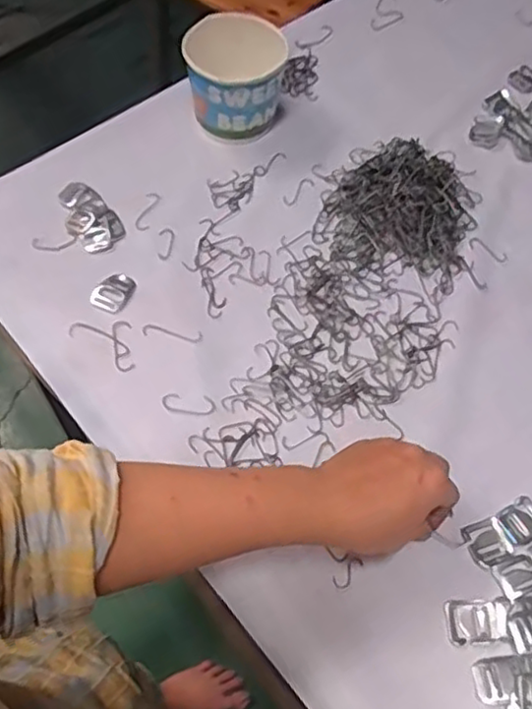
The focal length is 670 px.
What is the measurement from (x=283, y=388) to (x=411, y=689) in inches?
9.56

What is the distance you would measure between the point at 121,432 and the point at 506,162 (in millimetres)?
457

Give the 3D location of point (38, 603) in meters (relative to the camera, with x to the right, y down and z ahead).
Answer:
(-0.116, 0.127, 0.325)

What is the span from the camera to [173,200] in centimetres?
63.8

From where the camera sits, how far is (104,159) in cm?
66.4

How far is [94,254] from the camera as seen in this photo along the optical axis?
606 millimetres

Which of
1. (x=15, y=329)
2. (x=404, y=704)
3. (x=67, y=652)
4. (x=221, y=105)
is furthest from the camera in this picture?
(x=221, y=105)

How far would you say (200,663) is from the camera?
1.12 m

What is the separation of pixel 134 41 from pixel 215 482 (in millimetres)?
1466

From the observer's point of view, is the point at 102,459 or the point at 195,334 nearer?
the point at 102,459

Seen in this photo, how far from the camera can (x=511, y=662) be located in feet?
1.43

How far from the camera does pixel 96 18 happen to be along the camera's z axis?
1.52 m

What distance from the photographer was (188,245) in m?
0.61

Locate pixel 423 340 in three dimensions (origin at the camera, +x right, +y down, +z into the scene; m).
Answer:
(0.133, -0.010, 0.570)

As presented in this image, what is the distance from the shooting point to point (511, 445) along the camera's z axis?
0.53 meters

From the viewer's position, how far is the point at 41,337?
0.55m

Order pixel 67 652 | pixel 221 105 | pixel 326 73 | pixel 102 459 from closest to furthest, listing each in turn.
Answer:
pixel 102 459 → pixel 67 652 → pixel 221 105 → pixel 326 73

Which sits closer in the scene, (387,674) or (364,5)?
(387,674)

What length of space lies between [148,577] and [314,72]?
572 mm

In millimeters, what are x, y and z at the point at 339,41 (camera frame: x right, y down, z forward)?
(80, -335, 766)

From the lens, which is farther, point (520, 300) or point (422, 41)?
point (422, 41)

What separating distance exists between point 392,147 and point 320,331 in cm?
19.5

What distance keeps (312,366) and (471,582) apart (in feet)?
0.69
